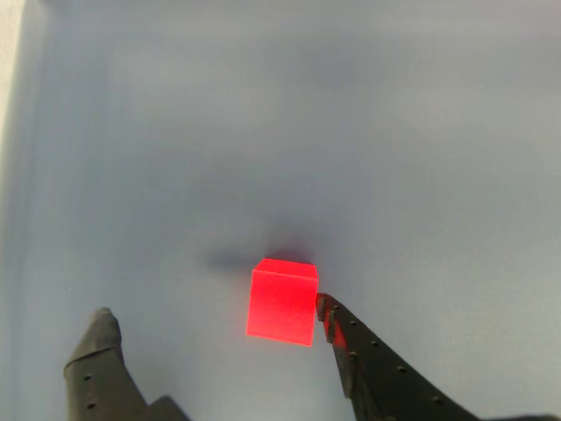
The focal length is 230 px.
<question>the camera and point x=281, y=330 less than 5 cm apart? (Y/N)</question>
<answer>N.</answer>
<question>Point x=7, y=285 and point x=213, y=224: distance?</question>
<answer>In the real scene, point x=7, y=285 and point x=213, y=224 are separated by 14.1 cm, point to point.</answer>
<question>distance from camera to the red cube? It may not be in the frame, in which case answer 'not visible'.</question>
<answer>From the lens, the red cube is about 11.3 cm away.</answer>
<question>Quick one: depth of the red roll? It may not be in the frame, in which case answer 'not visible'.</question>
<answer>not visible</answer>
